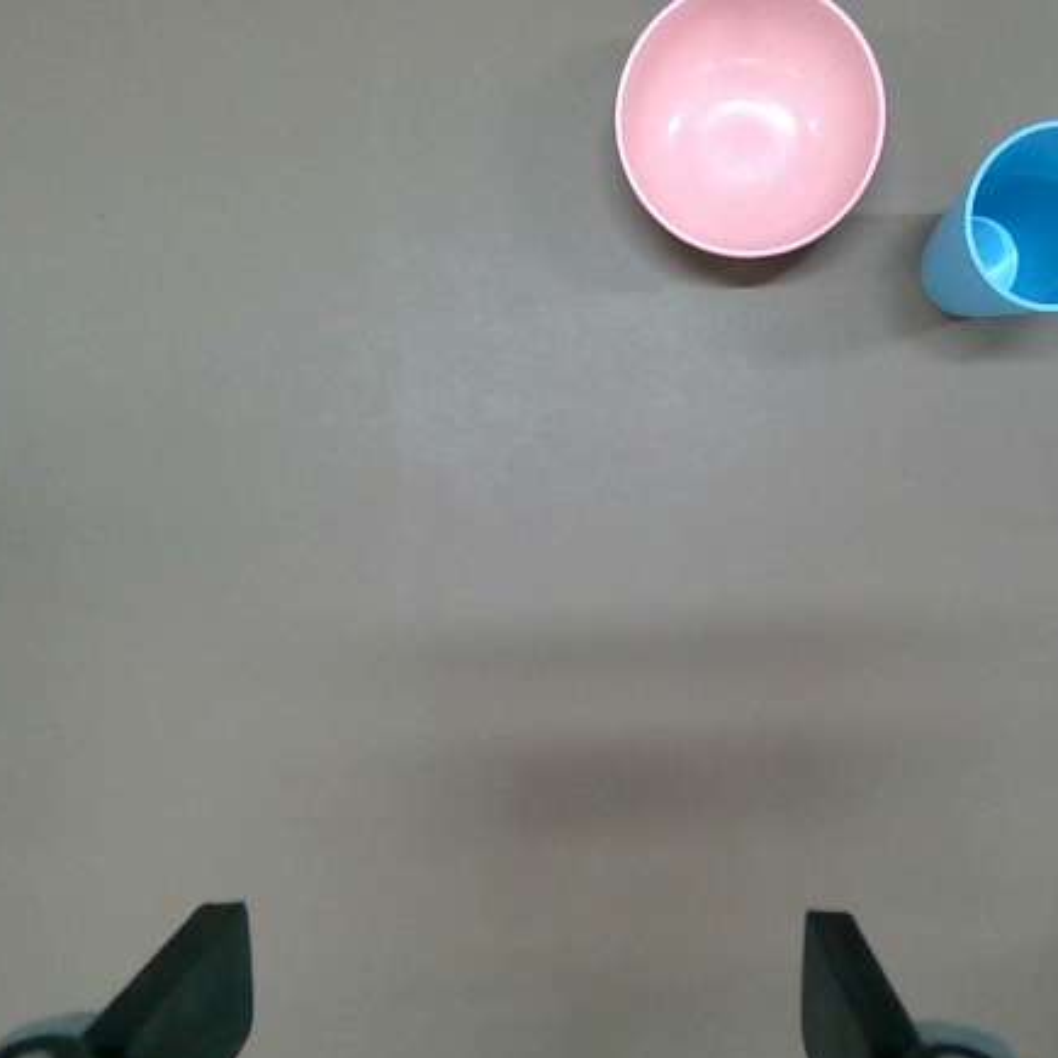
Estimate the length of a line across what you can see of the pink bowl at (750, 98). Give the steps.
Real size ≈ 13.6 cm
Edge pixels: (616, 128), (884, 128)
Size in pixels = 884 - 616 = 268 px
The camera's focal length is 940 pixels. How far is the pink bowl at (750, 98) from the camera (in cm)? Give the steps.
Distance = focal length × real size / size in pixels = 940 × 13.6 / 268 = 47.7 cm
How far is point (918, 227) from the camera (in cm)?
52.7
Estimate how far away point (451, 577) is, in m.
0.55
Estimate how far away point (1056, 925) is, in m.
0.57
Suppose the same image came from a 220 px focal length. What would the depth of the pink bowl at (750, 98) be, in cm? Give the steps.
Distance = focal length × real size / size in pixels = 220 × 13.6 / 268 = 11.2 cm
